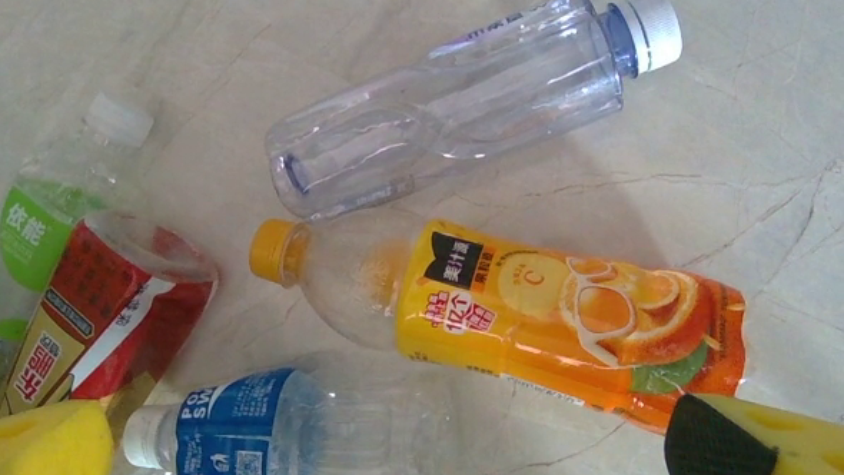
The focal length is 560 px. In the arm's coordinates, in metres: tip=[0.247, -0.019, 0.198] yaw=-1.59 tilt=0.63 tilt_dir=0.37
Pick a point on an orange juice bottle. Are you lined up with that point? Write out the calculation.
Orange juice bottle: at (542, 321)
Where the gripper would land if lowered vertically: (479, 341)
Gap right in the picture: about 0.025 m
Gap up in the picture: about 0.008 m
Picture right, in the arm's axes = (cos(yaw), sin(yaw)) = (cos(-1.59), sin(-1.59)) = (-0.019, -1.000)
Picture up, in the arm's axes = (-sin(yaw), cos(yaw)) = (1.000, -0.019)
Move = gap right * picture right + gap up * picture up = 0.025 * (-0.019, -1.000) + 0.008 * (1.000, -0.019) = (0.008, -0.025) m
Goal = tip + move = (0.247, -0.019) + (0.008, -0.025) = (0.255, -0.044) m
Distance to move = sqrt(0.008^2 + (-0.025)^2) = 0.026 m
Lined up (within 0.02 m)? 0.026 >= 0.02, so no
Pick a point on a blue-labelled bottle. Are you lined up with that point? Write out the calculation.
Blue-labelled bottle: at (288, 442)
Where the gripper would land if lowered vertically: (479, 341)
Gap right in the picture: about -0.086 m
Gap up in the picture: about -0.046 m
Picture right, in the arm's axes = (cos(yaw), sin(yaw)) = (cos(-1.59), sin(-1.59)) = (-0.019, -1.000)
Picture up, in the arm's axes = (-sin(yaw), cos(yaw)) = (1.000, -0.019)
Move = gap right * picture right + gap up * picture up = -0.086 * (-0.019, -1.000) + (-0.046) * (1.000, -0.019) = (-0.044, 0.087) m
Goal = tip + move = (0.247, -0.019) + (-0.044, 0.087) = (0.203, 0.068) m
Distance to move = sqrt((-0.044)^2 + 0.087^2) = 0.097 m
Lined up (within 0.02 m)? 0.097 >= 0.02, so no
